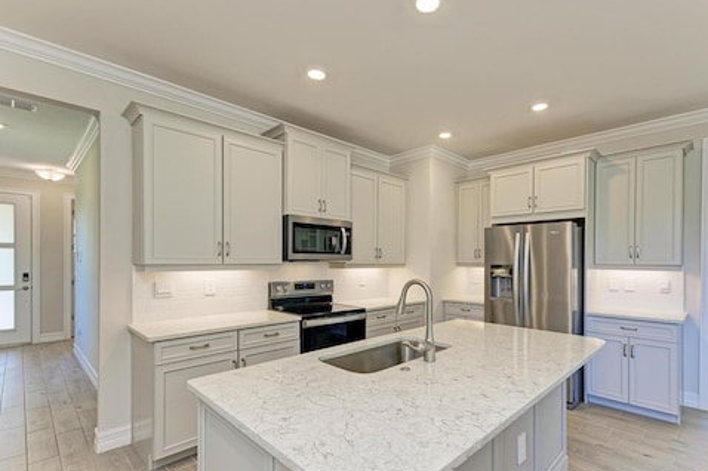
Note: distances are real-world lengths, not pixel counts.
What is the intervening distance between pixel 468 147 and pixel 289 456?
4095mm

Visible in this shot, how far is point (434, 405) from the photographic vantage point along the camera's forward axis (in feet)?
3.97

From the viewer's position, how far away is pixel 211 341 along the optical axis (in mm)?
2663

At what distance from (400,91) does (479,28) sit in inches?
36.3

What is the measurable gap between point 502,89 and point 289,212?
203 centimetres

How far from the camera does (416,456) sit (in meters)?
0.89

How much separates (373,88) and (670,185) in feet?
8.89

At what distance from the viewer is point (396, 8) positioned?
2062 mm

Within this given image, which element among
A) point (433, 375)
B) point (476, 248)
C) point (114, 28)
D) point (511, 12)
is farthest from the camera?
point (476, 248)

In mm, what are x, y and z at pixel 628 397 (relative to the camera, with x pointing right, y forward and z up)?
(2440, 3001, -1438)

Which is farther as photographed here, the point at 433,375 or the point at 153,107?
the point at 153,107

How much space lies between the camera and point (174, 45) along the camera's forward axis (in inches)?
100

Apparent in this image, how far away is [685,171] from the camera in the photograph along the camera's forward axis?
315cm

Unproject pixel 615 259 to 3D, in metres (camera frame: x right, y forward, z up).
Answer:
(2.50, 3.33, -0.24)

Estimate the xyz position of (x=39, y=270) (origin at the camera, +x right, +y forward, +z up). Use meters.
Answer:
(-4.77, 6.27, -0.57)

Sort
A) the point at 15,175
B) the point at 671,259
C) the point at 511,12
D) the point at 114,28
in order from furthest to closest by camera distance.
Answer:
the point at 15,175 → the point at 671,259 → the point at 114,28 → the point at 511,12

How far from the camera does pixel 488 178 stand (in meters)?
4.42

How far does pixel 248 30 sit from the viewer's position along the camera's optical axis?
2353 millimetres

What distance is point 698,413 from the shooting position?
9.51 ft

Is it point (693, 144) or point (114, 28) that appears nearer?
point (114, 28)

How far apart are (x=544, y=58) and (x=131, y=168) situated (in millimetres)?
2990

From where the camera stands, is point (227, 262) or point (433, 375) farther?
point (227, 262)

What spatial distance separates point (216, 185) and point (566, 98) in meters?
2.88
